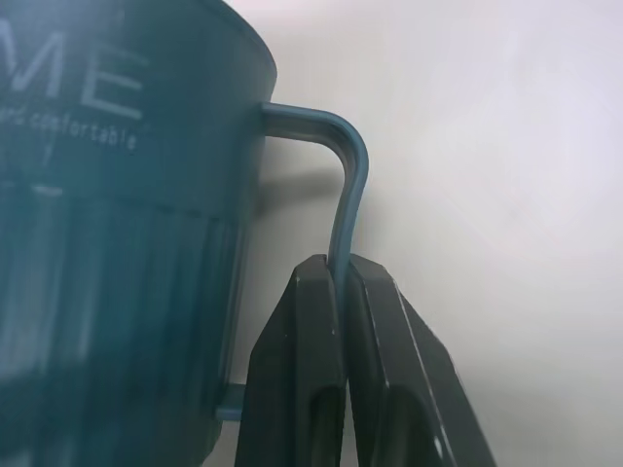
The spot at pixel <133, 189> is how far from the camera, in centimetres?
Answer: 6.8 cm
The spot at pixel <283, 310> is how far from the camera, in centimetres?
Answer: 7.4 cm
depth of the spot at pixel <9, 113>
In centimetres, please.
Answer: 6.1 cm
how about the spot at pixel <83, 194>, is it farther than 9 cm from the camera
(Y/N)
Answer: N
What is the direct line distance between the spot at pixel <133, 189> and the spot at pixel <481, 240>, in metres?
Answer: 0.093 m
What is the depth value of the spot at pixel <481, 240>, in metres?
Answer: 0.112 m
